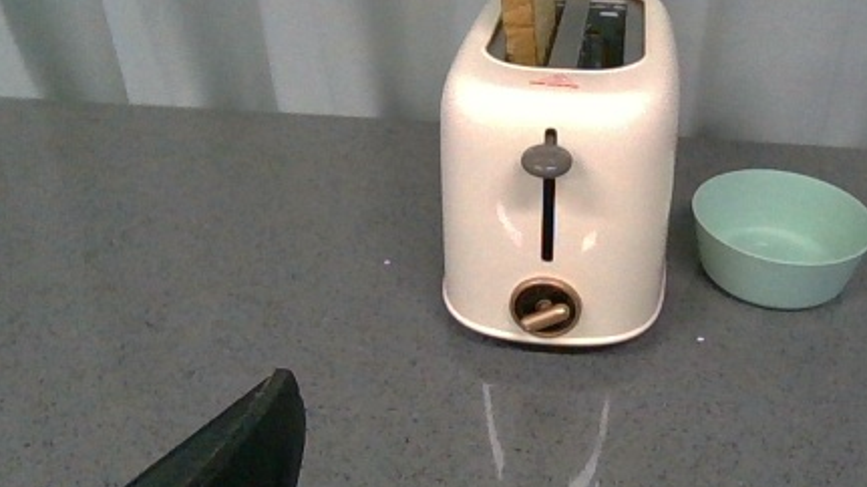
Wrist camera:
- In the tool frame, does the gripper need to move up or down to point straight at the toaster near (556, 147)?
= Down.
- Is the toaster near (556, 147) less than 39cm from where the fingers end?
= Yes.
